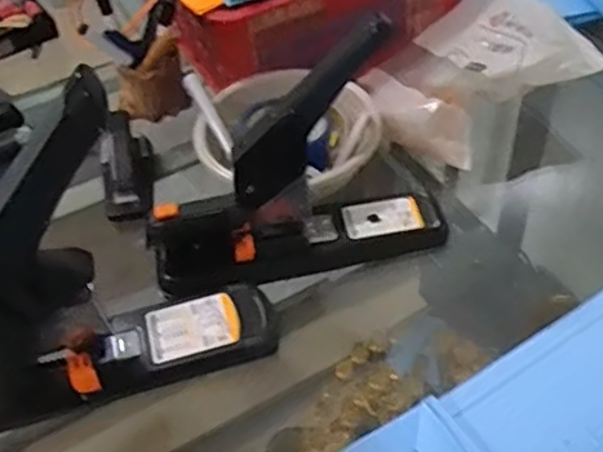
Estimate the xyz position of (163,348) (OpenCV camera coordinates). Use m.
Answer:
(-0.125, 0.111, 0.660)

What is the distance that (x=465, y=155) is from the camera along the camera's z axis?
810 mm

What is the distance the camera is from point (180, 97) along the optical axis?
3.027ft

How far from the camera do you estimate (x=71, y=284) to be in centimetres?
58.6

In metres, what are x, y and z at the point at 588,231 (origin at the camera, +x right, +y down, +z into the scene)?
(0.588, 0.012, 1.467)

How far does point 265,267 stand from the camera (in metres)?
0.735

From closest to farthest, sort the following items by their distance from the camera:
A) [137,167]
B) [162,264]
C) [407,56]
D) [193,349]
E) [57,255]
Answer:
[57,255] → [193,349] → [162,264] → [137,167] → [407,56]

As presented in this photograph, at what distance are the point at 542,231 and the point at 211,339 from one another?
102.0cm

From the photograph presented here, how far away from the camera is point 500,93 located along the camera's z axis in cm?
86.8

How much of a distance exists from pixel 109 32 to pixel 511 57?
47.0 cm

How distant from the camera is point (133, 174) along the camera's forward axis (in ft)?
2.802

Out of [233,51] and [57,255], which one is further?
[233,51]

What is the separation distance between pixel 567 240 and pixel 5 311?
1.205 metres

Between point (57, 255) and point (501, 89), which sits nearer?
point (57, 255)

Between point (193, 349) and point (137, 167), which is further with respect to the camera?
point (137, 167)

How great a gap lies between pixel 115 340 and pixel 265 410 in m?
0.815

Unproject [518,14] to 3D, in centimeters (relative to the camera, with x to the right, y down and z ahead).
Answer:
(26.4, -25.6, 88.1)

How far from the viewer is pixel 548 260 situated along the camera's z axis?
150.6cm

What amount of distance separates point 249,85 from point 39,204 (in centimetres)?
38.6

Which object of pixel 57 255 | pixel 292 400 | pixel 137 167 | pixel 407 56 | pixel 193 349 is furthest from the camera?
pixel 292 400

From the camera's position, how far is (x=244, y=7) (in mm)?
832

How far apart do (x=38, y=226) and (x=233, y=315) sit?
0.703 ft

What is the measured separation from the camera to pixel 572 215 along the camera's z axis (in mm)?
1463
